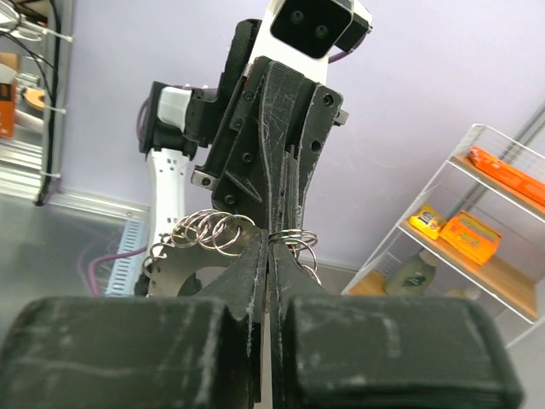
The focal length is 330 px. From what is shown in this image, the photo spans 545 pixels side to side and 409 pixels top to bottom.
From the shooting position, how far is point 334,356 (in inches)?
1.27

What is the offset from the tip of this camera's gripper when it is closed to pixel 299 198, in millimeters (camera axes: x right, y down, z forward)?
(17, -21, 34)

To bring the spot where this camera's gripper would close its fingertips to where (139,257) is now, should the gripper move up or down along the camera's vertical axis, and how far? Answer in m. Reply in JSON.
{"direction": "down", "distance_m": 0.090}

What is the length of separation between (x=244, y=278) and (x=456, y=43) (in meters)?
0.777

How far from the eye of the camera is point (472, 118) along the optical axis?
77.9 cm

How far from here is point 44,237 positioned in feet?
2.013

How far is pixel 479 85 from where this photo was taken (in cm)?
73.4

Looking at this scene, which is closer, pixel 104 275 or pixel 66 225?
pixel 104 275

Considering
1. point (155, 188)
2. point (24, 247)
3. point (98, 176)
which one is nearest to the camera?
point (155, 188)

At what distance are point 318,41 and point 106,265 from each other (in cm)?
57.3

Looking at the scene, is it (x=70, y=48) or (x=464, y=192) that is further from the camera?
(x=464, y=192)

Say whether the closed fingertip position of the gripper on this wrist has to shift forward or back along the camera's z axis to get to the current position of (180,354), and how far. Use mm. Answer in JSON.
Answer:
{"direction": "back", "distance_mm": 115}

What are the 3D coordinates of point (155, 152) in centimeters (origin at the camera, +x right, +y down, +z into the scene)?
(-19.2, -8.3, 54.0)

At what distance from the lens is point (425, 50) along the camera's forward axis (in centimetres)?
67.3

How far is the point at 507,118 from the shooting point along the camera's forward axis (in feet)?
2.606

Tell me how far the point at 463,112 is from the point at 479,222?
0.256 m

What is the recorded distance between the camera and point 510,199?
1.924ft

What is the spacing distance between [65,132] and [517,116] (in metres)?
1.008

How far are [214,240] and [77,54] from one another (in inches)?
22.59

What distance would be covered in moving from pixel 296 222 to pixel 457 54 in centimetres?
71.2

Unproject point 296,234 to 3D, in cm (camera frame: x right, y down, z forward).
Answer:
(1.1, 1.5, 15.9)

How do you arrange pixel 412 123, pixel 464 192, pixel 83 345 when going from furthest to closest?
1. pixel 464 192
2. pixel 412 123
3. pixel 83 345

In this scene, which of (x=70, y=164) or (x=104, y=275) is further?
(x=70, y=164)

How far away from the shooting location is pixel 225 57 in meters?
0.616

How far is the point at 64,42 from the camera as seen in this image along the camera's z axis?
548 mm

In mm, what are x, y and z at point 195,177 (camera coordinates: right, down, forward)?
(-52, -18, 224)

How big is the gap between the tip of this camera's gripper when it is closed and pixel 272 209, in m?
0.024
